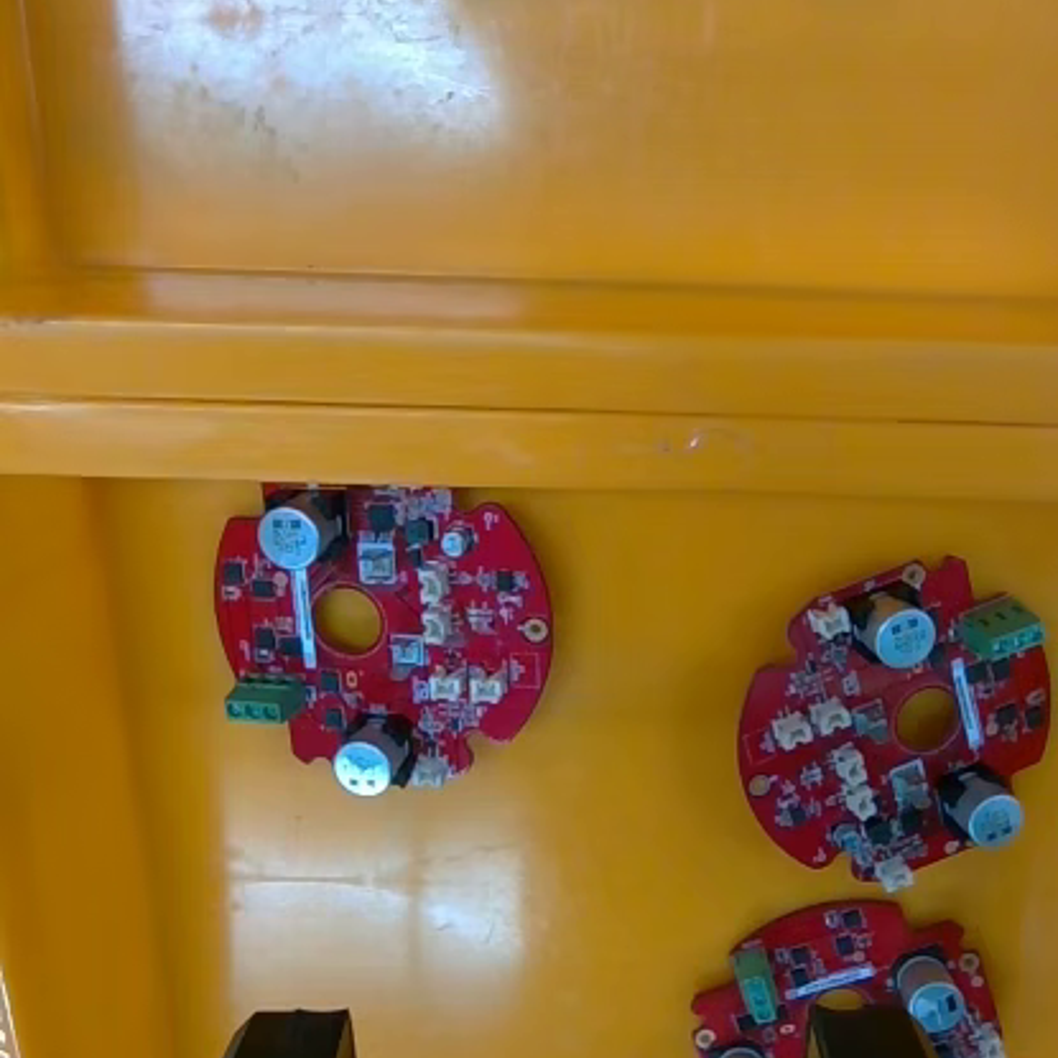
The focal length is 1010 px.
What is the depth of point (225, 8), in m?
0.22
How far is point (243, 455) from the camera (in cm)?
19.1
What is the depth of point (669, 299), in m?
0.24
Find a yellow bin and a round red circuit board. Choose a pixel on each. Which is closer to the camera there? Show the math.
Yellow bin: at (911, 169), depth ≈ 23.6 cm
Round red circuit board: at (822, 753), depth ≈ 26.9 cm
Comparison: 23.6 < 26.9
Closer: yellow bin
